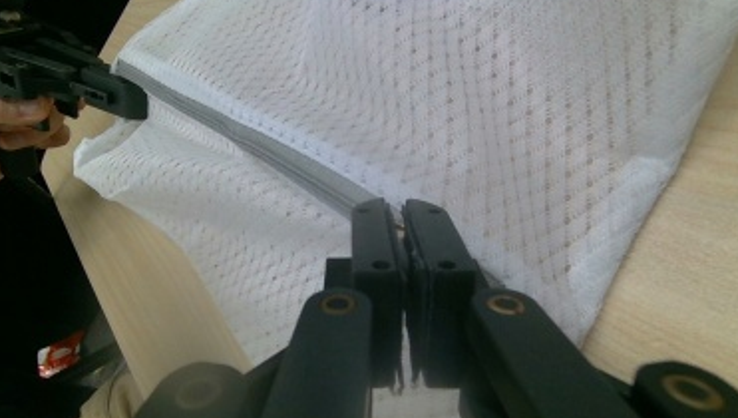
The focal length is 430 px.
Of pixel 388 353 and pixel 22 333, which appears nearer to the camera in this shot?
pixel 388 353

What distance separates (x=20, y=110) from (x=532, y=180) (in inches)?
11.11

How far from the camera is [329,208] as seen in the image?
16.4cm

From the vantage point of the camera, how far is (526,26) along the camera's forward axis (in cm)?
14.6

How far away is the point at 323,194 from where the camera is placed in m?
0.17

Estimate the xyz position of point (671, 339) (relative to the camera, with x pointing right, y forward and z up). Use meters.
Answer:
(0.079, 0.114, -0.034)

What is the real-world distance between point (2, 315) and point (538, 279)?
1.60m

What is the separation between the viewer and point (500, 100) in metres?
0.15

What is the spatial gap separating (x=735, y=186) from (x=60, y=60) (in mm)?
326

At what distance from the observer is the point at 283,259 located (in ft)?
0.55

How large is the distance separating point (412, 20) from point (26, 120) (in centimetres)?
23.8

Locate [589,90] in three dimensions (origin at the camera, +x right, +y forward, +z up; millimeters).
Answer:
(68, 134, 36)

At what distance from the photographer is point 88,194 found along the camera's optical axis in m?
0.38

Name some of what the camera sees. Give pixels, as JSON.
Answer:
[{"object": "mesh", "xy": [494, 90]}]

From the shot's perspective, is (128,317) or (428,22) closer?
(428,22)

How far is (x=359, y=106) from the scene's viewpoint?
0.18 meters

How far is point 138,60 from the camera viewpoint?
240 mm

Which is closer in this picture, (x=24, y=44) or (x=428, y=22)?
(x=428, y=22)
